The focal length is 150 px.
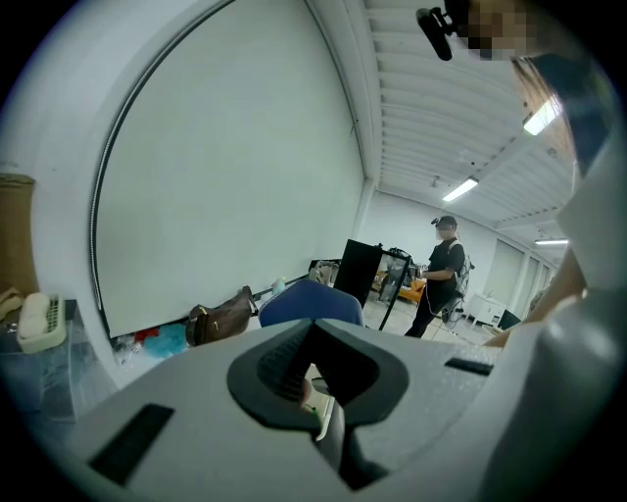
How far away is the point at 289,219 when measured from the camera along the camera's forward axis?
1.085 meters

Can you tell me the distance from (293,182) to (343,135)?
44.47 inches

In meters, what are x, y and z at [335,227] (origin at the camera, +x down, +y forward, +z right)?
(-0.307, 2.262, 0.357)

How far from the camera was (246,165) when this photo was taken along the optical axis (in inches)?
23.91

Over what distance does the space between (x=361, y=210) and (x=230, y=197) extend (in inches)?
130.49

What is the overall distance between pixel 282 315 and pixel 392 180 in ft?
14.878

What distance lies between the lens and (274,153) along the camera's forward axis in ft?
2.421

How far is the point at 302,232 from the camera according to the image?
1.337 metres

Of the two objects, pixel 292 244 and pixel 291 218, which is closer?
pixel 291 218

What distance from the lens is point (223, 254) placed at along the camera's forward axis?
2.145ft

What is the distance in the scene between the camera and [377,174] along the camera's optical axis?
10.907 feet

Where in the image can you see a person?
(447, 270)

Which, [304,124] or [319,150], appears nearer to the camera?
[304,124]

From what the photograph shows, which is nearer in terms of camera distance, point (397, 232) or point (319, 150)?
point (319, 150)

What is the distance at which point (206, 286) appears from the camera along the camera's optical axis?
596 millimetres

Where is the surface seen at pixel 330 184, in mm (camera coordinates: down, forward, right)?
(-715, 1594, 205)

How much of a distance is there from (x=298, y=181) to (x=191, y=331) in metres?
1.087

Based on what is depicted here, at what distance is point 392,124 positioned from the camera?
1.782m
